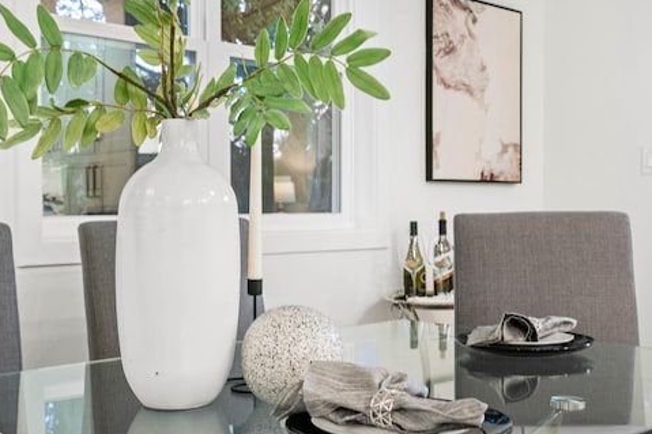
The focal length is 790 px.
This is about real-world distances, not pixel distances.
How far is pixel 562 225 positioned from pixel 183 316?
3.81 ft

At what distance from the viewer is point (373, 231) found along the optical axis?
303 centimetres

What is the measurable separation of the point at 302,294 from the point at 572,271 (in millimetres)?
1161

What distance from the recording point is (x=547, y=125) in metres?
3.72

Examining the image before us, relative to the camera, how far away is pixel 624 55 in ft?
11.2

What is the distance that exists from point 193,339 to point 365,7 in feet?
7.23

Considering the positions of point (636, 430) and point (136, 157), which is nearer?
point (636, 430)

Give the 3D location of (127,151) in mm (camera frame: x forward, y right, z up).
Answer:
(2478, -611, 201)

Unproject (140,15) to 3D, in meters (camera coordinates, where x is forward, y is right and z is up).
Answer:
(1.09, -0.25, 0.27)

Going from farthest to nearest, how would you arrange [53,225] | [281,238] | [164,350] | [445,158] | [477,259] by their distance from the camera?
[445,158]
[281,238]
[53,225]
[477,259]
[164,350]

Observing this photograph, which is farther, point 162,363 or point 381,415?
point 162,363

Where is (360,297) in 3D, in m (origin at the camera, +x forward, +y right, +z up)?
(2.99, 0.13, -0.30)

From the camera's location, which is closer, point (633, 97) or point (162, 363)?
point (162, 363)

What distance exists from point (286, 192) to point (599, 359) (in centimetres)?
166

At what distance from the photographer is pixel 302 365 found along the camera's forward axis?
3.48 ft

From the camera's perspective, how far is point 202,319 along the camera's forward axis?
106 cm

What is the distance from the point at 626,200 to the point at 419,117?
101cm

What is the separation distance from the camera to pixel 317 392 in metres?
0.91

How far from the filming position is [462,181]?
3.31 metres

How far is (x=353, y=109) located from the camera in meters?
3.03

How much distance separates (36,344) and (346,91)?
56.0 inches

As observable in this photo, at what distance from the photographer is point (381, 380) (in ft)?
3.08

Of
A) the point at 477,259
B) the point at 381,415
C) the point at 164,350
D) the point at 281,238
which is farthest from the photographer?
the point at 281,238
